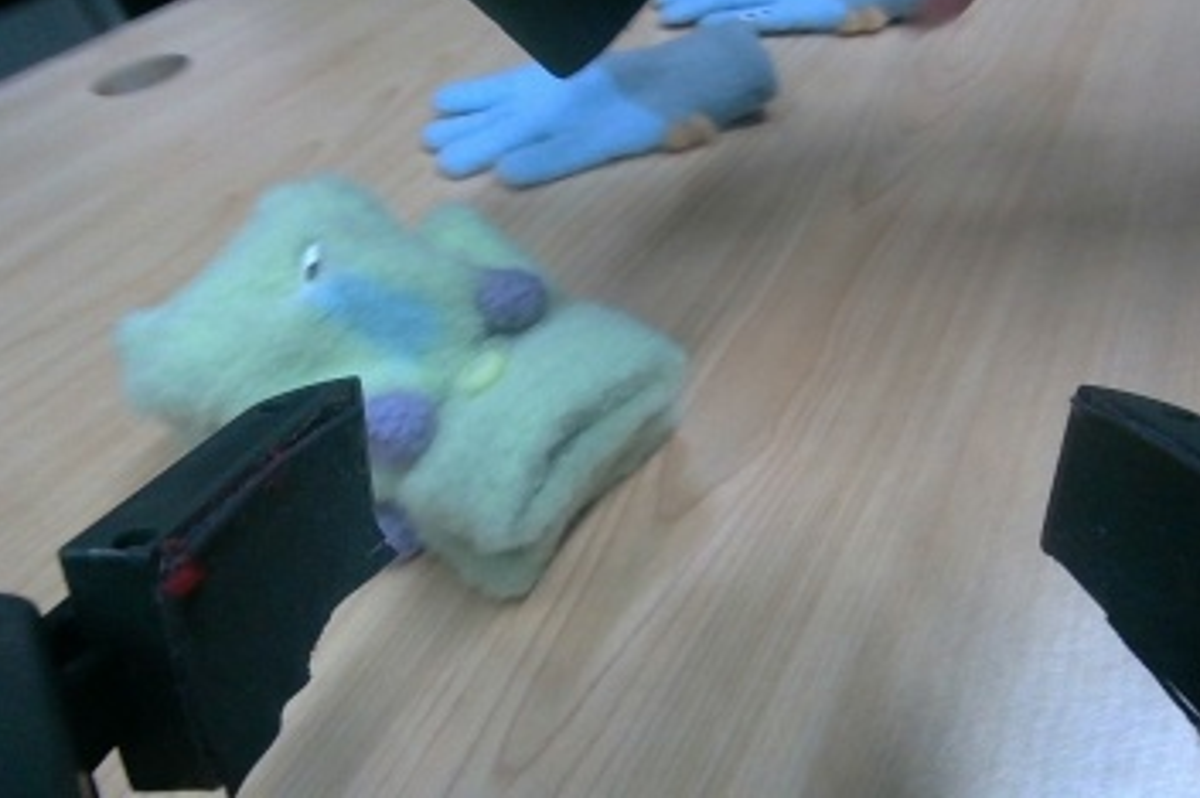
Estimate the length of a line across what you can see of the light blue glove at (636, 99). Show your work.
Actual size ≈ 13.3 cm
Endpoints: (429, 149), (771, 68)
Size in pixels = √((771 − 429)² + (149 − 68)²) = 351 px
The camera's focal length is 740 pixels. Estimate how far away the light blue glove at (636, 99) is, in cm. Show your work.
Distance = focal length × actual size / size in pixels = 740 × 13.3 / 351 = 28.0 cm
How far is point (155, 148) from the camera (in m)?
0.327
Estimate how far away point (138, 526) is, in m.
0.062
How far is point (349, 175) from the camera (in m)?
0.286
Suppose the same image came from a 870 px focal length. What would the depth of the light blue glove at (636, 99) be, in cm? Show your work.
Distance = focal length × actual size / size in pixels = 870 × 13.3 / 351 = 33.0 cm
